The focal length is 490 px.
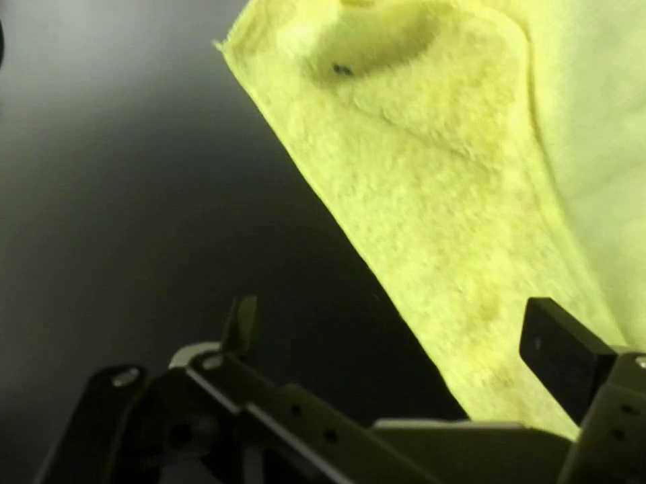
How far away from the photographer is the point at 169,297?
0.349m

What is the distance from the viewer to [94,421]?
9.2 cm

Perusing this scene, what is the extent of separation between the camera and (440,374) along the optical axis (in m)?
0.240

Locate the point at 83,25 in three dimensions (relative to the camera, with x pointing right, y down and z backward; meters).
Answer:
(-0.179, -0.161, -0.361)

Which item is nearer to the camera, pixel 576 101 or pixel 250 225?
pixel 576 101

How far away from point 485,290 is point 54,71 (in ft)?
1.217

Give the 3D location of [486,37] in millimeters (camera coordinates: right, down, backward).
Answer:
(66, -84, -206)

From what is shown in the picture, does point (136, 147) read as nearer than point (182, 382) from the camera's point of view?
No

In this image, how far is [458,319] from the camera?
0.231 meters

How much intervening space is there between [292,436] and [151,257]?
29.6 centimetres

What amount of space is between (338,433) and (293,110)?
208 millimetres

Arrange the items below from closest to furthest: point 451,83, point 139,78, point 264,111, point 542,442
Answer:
point 542,442
point 451,83
point 264,111
point 139,78

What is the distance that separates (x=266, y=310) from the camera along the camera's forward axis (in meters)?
0.299

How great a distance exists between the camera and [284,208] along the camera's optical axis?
27.9 centimetres

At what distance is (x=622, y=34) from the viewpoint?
0.587 feet

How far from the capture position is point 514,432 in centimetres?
9.7

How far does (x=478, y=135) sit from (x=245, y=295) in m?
0.168

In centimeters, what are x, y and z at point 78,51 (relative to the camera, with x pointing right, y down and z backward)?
(-18.7, -14.6, -36.9)

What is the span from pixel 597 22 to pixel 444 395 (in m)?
0.168

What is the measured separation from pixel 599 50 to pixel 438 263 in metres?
0.104

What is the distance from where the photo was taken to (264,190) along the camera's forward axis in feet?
0.937

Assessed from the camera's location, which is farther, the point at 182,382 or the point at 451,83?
the point at 451,83

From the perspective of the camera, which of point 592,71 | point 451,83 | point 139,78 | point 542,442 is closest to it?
point 542,442
